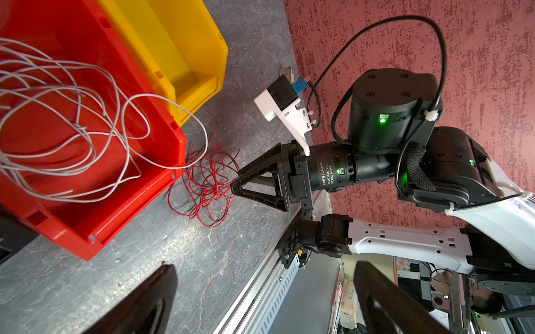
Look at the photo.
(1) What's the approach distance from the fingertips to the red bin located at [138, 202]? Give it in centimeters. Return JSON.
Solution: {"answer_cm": 9.8}
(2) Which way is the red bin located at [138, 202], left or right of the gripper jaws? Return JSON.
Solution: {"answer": "left"}
